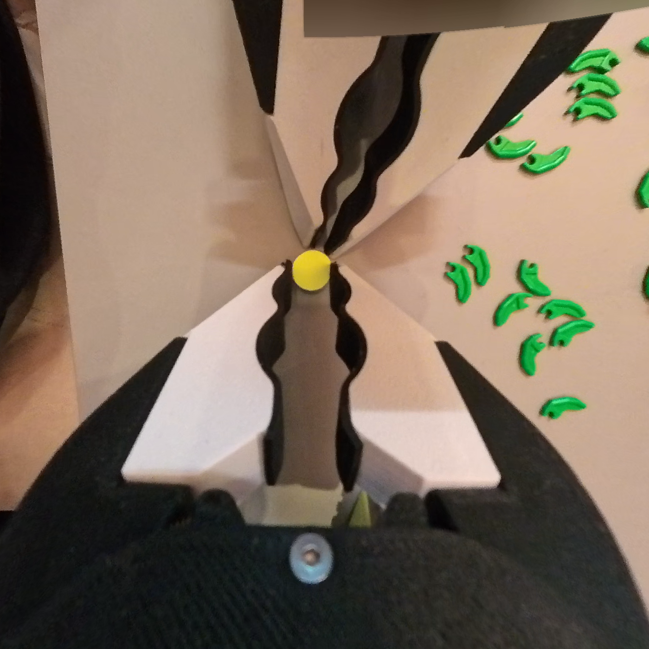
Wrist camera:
camera depth of the point at column 457, row 501: 6 cm.
Distance (the table at column 610, row 476, the point at column 386, row 263): 14 cm.
lens-to-table at column 610, row 476 distance: 18 cm.
